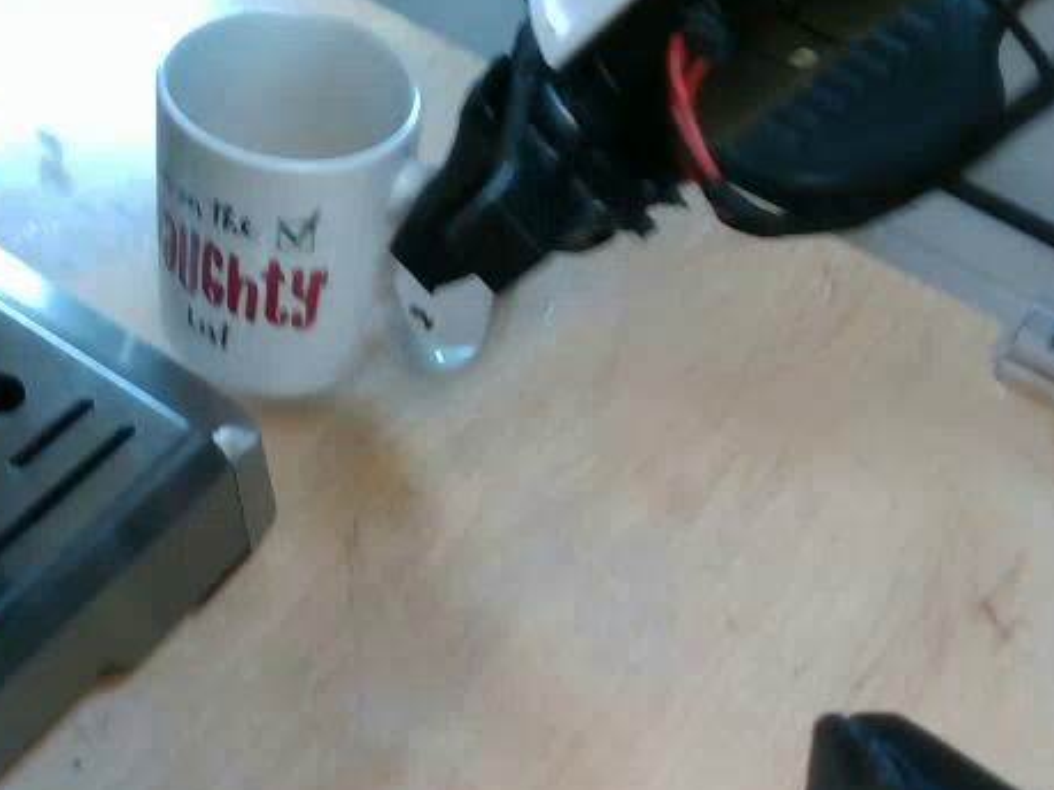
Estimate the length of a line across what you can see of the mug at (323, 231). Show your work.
Real span ≈ 12.0 cm
Edges: (317, 17), (328, 386)
Span in the image = √((328 - 317)² + (386 - 17)²) = 369 px
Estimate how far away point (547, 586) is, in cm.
46.7
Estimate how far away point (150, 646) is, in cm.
42.2
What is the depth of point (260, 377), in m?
0.476
